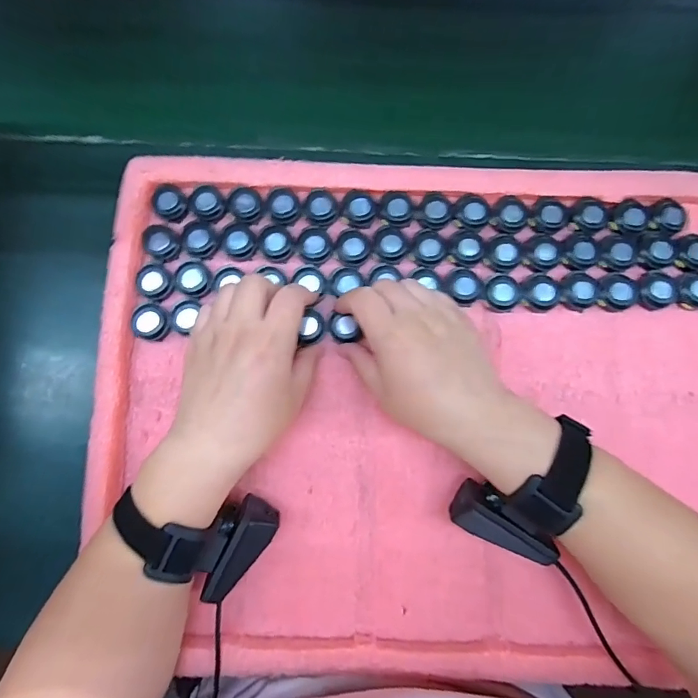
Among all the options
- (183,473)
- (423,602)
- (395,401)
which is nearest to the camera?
(183,473)

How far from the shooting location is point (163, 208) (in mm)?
352

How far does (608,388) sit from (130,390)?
37.3 centimetres

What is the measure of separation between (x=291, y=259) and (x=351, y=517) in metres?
0.206

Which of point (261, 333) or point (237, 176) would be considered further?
point (237, 176)

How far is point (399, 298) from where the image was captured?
30.9 centimetres

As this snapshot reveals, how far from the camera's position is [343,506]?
352 millimetres

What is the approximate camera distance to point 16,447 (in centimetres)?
44.4

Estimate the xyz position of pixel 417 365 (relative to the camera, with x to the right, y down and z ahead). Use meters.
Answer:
(0.042, 0.009, 0.288)

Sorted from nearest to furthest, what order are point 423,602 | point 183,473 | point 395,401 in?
point 183,473 → point 395,401 → point 423,602

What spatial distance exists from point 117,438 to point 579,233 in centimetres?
39.6

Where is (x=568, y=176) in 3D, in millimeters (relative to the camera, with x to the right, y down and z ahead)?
(187, -149, 388)

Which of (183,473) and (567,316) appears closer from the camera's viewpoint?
(183,473)

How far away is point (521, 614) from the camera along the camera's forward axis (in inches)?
14.10

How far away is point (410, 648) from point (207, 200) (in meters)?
0.368

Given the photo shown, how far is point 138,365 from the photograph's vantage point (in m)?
0.349

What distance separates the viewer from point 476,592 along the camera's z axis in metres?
0.350

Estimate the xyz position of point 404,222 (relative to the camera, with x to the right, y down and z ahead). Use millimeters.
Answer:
(44, -103, 364)

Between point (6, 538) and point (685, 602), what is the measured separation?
1.850 ft

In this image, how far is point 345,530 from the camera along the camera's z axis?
0.350m

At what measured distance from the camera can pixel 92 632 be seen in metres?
0.270

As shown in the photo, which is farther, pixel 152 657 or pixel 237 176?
pixel 237 176

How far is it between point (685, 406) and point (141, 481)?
0.403 metres
